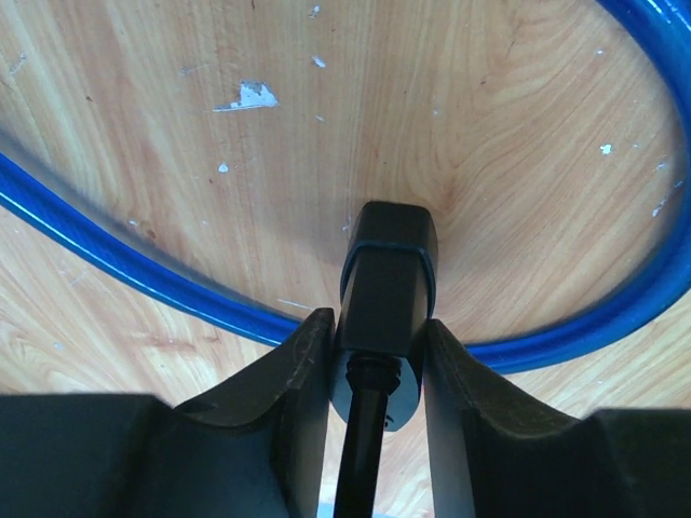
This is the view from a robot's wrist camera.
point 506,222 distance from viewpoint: 5.2 in.
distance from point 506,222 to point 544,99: 1.6 in.
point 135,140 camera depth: 5.4 in.
